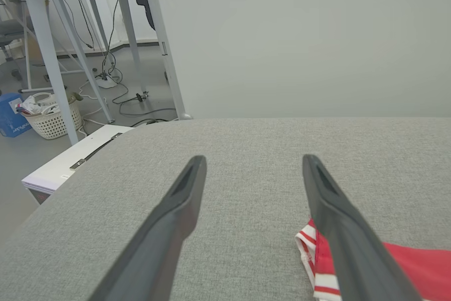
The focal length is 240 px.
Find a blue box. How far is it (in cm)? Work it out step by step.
Pixel: (10, 121)
Edges: (0, 96), (16, 136)
Size in the image = sqrt((16 - 0)^2 + (136 - 96)^2) = 43 px
True size: about 23.1 cm
Depth = focal length * true size / size in the image = 240 * 23.1 / 43 = 128.9 cm
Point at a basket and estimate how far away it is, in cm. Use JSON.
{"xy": [48, 124], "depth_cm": 122.5}
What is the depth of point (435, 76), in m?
0.556
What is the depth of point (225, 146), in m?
0.375
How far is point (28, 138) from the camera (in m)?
1.366
